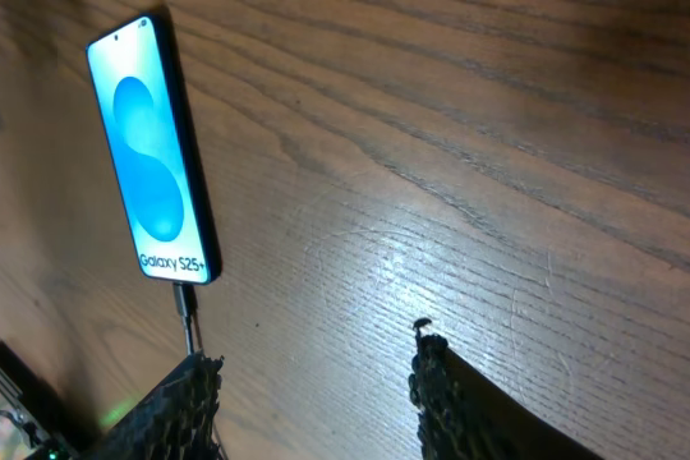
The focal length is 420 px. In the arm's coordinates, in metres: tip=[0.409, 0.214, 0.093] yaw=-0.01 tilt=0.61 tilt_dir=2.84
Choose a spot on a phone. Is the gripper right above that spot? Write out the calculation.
Phone: at (133, 63)
Where the gripper would land: (432, 259)
Offset right in the picture ≈ -0.173 m
Offset up in the picture ≈ 0.088 m
Picture right, in the arm's axes = (cos(yaw), sin(yaw)) = (cos(-0.01), sin(-0.01)) = (1.000, -0.010)
Picture up, in the arm's axes = (-sin(yaw), cos(yaw)) = (0.010, 1.000)
Move = offset right × picture right + offset up × picture up = -0.173 × (1.000, -0.010) + 0.088 × (0.010, 1.000) = (-0.172, 0.090) m
New position = tip + move = (0.409, 0.214) + (-0.172, 0.090) = (0.237, 0.304) m
Length of the move = √((-0.172)² + 0.090²) = 0.194 m
Lined up (within 0.02 m)? 0.194 ≥ 0.02, so no
